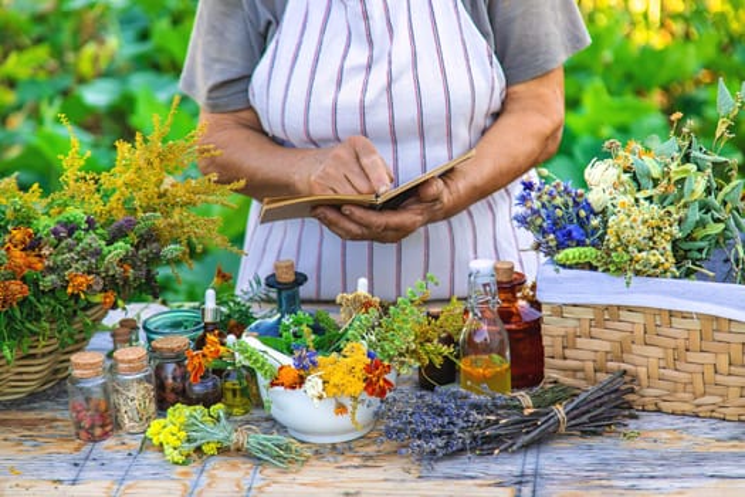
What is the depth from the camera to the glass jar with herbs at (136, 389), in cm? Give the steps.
Edge pixels: (130, 346), (136, 433)
Physical size across the view ≈ 11.5 cm
Size in pixels = √((136 − 130)² + (433 − 346)²) = 87 px
Focal length ≈ 1630 px
Depth = focal length × physical size / size in pixels = 1630 × 11.5 / 87 = 215.5 cm
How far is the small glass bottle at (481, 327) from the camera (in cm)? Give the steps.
Edge pixels: (485, 259), (484, 392)
Physical size across the view ≈ 17.5 cm
Size in pixels = √((485 − 484)² + (392 − 259)²) = 133 px
Depth = focal length × physical size / size in pixels = 1630 × 17.5 / 133 = 214.5 cm
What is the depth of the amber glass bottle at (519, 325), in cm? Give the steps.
Edge pixels: (511, 261), (533, 388)
Physical size across the view ≈ 17.4 cm
Size in pixels = √((533 − 511)² + (388 − 261)²) = 129 px
Depth = focal length × physical size / size in pixels = 1630 × 17.4 / 129 = 219.9 cm
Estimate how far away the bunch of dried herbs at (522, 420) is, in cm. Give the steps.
Edge pixels: (381, 429), (632, 407)
Physical size across the view ≈ 32.0 cm
Size in pixels = √((632 − 381)² + (429 − 407)²) = 252 px
Depth = focal length × physical size / size in pixels = 1630 × 32.0 / 252 = 207.0 cm
